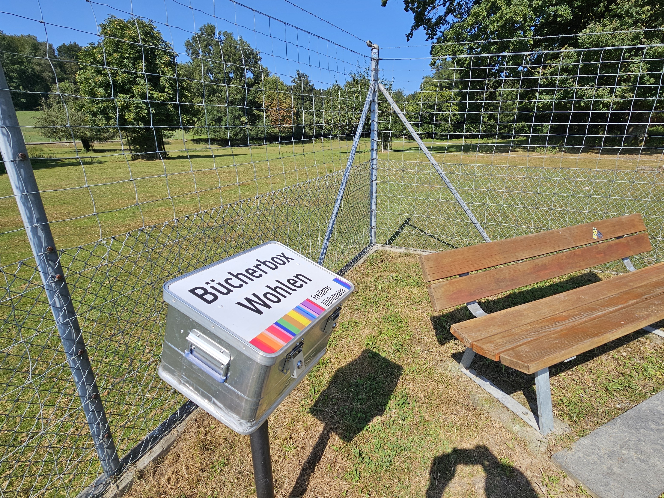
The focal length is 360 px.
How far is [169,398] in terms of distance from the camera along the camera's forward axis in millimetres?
2392

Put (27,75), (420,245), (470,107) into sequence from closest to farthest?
(27,75) < (420,245) < (470,107)

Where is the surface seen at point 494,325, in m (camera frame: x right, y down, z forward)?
(1.04, 0.49, 2.22)

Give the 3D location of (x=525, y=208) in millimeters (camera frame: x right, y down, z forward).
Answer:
(3458, -711, 6236)

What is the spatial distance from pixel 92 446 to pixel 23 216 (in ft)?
4.66

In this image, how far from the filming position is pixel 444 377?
2.56 m

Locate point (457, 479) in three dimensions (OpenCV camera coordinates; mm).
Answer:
(670, 1222, 1830)

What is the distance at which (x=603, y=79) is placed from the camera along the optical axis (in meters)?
15.8

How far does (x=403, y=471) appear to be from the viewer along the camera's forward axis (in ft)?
6.24

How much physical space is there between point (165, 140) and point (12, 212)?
8.61 metres

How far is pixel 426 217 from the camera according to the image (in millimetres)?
6594

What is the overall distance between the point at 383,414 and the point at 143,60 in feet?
7.53

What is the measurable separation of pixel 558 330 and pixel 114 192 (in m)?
12.8

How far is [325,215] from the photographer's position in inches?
257

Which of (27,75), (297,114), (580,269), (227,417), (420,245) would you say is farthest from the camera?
(420,245)

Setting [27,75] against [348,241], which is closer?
[27,75]

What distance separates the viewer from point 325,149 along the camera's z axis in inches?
195

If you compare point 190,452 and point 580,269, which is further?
point 580,269

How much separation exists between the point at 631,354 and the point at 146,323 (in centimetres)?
396

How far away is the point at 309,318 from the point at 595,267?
160 inches

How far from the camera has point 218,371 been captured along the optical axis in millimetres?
1084

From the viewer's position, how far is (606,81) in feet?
51.6
